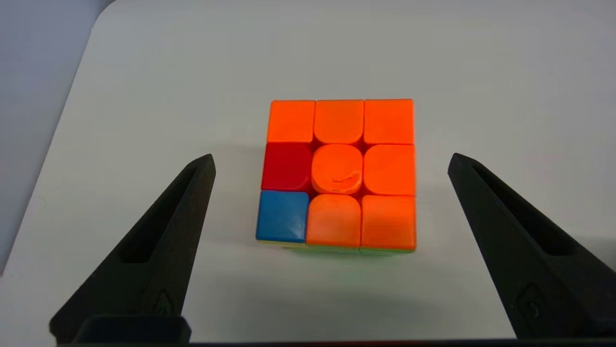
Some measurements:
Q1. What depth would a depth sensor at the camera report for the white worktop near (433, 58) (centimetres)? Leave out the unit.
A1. 18.9

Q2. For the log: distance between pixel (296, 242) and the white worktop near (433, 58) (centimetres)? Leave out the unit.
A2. 14.7

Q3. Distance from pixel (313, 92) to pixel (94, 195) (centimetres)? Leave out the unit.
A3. 15.3

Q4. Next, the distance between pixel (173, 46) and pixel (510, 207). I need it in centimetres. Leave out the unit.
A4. 22.9

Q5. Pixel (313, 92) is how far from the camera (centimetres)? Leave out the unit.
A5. 19.3

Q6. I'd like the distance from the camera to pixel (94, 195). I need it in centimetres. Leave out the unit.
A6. 19.5

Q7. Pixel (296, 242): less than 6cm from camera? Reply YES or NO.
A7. NO

